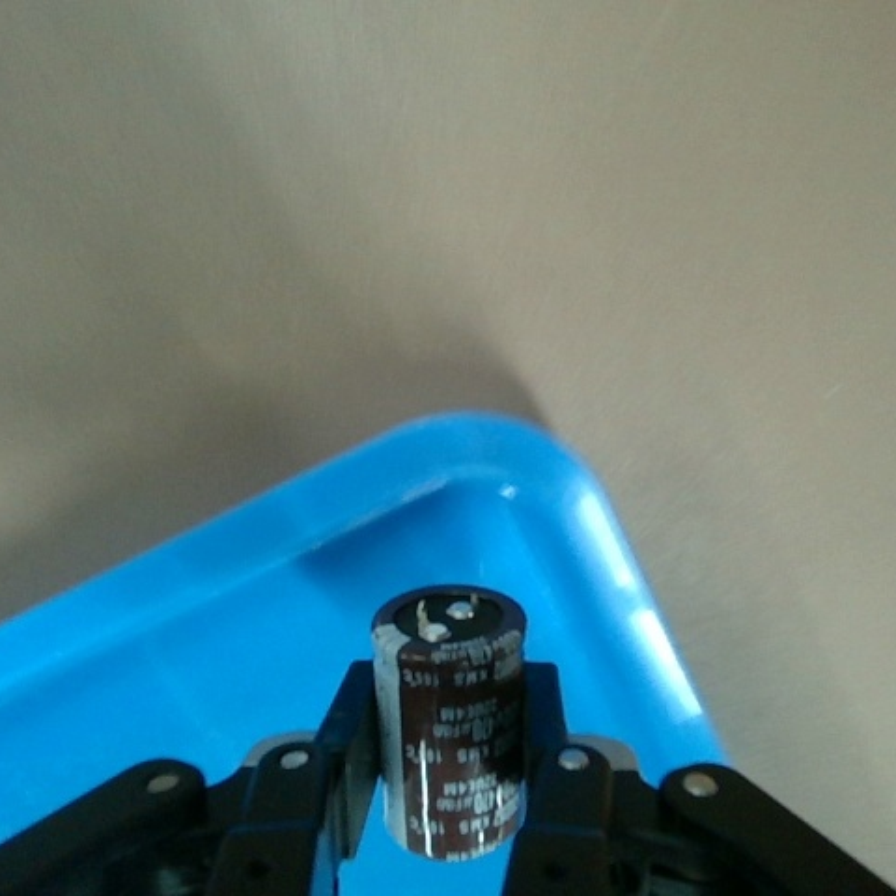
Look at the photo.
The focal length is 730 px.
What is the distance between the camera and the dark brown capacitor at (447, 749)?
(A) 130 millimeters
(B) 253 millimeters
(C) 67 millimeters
A
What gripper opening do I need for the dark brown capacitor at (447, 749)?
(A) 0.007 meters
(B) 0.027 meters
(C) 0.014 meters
B
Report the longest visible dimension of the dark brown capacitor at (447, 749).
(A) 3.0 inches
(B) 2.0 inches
B
